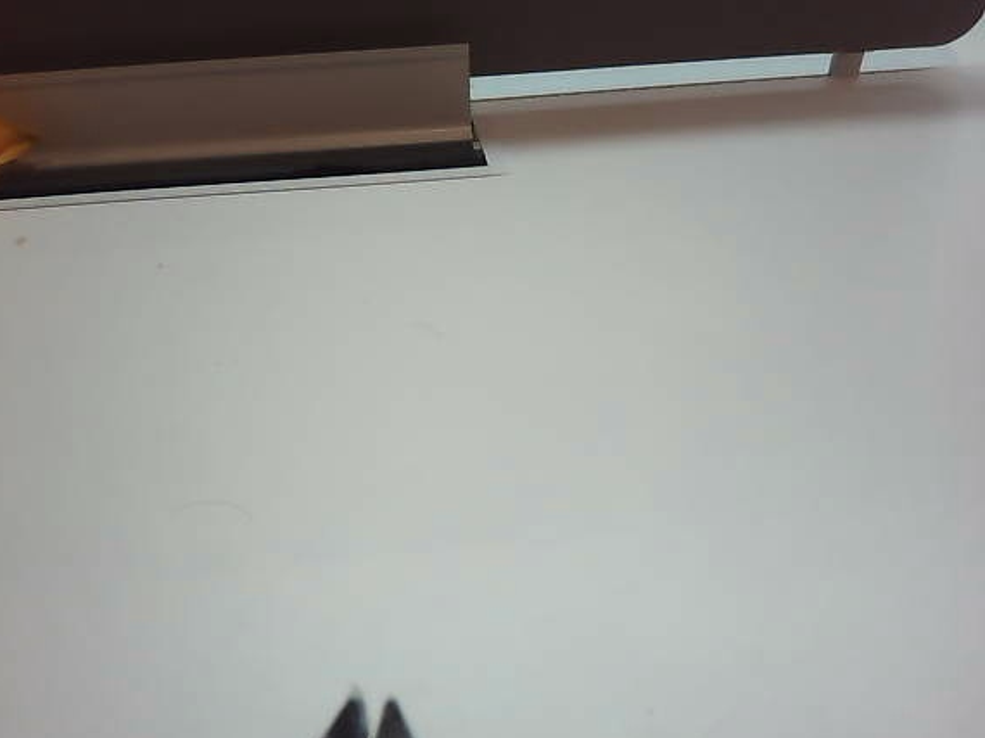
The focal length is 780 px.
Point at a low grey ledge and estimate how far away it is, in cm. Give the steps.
Position in the image: (227, 104)
Edge pixels: (31, 135), (469, 104)
Size in the image = √((469 − 31)² + (135 − 104)²) = 439 px
Physical size ≈ 32.0 cm
Distance = focal length × physical size / size in the image = 780 × 32.0 / 439 = 56.9 cm
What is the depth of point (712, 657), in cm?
22.9
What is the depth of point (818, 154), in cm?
52.0
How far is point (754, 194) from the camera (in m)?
0.475
